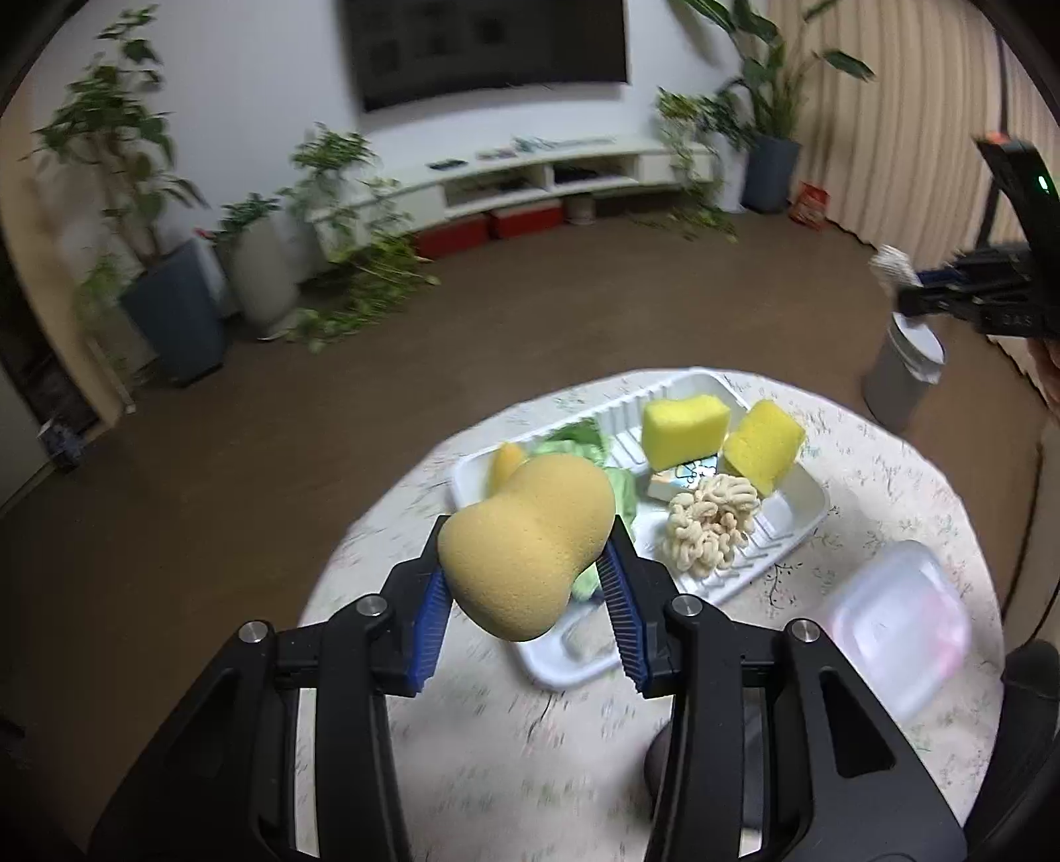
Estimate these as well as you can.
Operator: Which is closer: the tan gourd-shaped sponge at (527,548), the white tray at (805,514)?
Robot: the tan gourd-shaped sponge
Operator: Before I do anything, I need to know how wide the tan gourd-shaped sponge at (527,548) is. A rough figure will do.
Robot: 3 cm
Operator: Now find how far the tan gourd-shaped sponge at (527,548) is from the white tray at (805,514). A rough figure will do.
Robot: 30 cm
